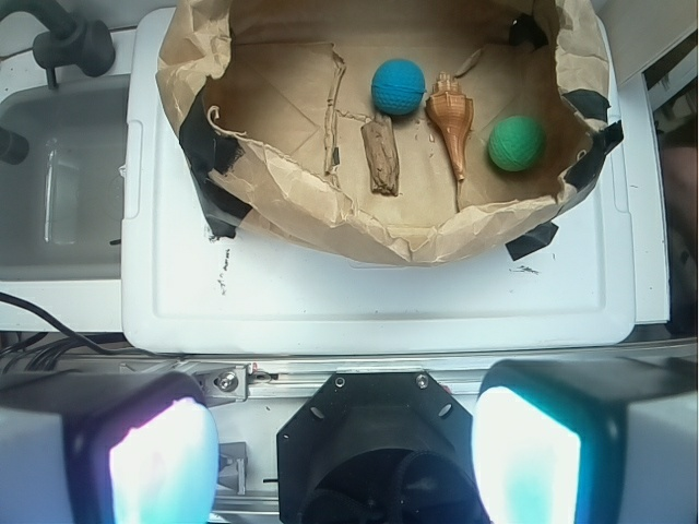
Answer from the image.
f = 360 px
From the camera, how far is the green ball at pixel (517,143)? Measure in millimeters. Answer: Close to 254 millimeters.
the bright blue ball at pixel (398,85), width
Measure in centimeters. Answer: I'd put it at 4.1 centimeters.
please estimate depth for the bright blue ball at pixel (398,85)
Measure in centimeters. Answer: The camera is 26.1 centimeters from the bright blue ball at pixel (398,85).
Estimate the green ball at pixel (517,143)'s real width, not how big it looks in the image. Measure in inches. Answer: I'd put it at 1.5 inches.
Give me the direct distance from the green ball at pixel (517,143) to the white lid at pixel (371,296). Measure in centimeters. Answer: The distance is about 15.5 centimeters.
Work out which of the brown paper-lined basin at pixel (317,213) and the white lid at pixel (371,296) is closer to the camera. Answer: The brown paper-lined basin is the nearer one.
